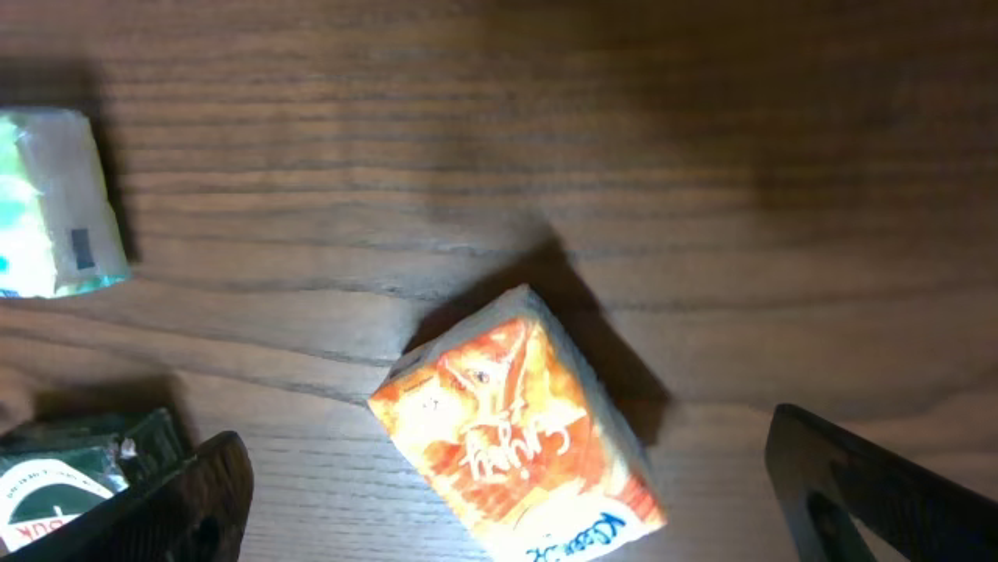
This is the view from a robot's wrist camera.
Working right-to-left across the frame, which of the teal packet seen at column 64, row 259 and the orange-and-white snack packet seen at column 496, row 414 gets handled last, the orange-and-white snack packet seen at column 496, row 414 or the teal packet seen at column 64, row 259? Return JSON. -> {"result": "the teal packet"}
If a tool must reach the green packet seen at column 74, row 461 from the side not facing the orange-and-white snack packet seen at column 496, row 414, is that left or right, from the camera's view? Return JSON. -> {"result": "left"}
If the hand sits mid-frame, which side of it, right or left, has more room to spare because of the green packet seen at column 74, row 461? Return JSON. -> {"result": "right"}
